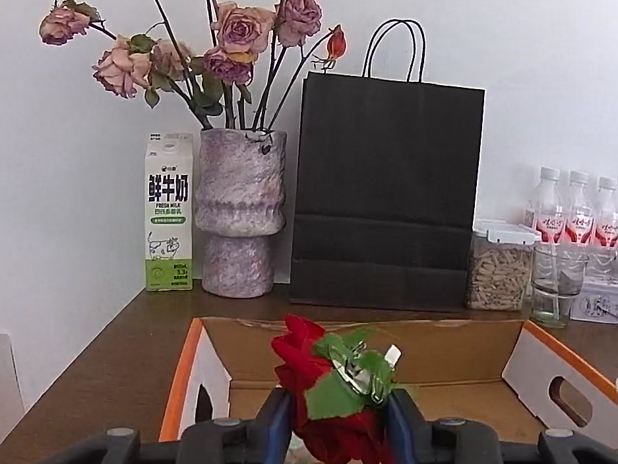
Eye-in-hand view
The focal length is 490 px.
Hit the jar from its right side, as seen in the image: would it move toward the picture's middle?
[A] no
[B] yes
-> [B]
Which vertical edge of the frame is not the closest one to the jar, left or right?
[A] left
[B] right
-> [A]
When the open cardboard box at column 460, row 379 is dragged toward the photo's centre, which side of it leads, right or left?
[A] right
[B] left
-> [B]
